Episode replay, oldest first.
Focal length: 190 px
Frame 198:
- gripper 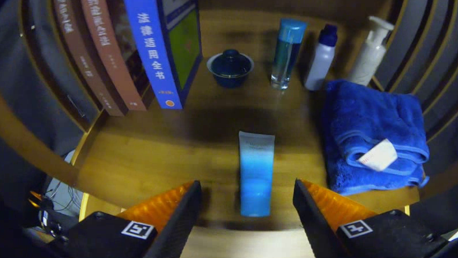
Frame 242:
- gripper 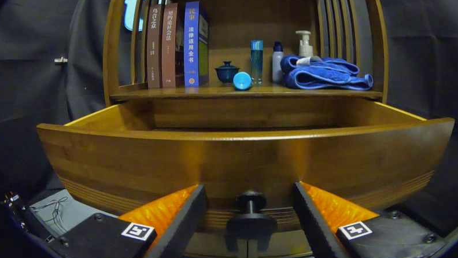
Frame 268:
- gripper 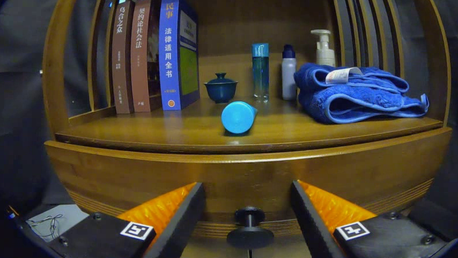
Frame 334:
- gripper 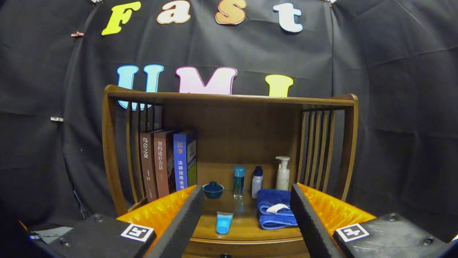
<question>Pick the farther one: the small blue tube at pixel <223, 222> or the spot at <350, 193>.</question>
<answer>The spot at <350, 193></answer>
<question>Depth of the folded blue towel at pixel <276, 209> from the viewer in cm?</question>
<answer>Around 43.0 cm</answer>
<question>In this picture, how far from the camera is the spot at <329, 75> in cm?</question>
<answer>Around 98.1 cm</answer>
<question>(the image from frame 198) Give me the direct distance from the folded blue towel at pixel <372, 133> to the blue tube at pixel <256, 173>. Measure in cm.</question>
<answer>Around 14.1 cm</answer>
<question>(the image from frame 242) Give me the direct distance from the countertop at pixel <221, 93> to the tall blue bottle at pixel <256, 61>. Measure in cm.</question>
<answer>Around 27.9 cm</answer>
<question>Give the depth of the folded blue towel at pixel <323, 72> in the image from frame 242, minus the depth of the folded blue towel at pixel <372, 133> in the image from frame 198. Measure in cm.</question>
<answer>14.2 cm</answer>
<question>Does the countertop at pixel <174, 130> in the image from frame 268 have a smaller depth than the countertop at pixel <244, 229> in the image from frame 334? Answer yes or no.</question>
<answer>Yes</answer>
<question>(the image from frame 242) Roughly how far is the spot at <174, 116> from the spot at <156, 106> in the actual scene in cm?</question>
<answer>Around 5.5 cm</answer>
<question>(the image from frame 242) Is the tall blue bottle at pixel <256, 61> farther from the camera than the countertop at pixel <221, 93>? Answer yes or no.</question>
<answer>Yes</answer>
